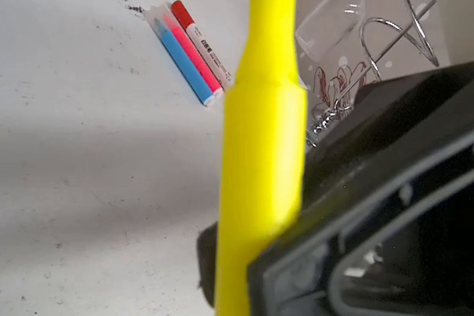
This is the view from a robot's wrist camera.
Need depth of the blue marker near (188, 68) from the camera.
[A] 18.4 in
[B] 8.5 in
A
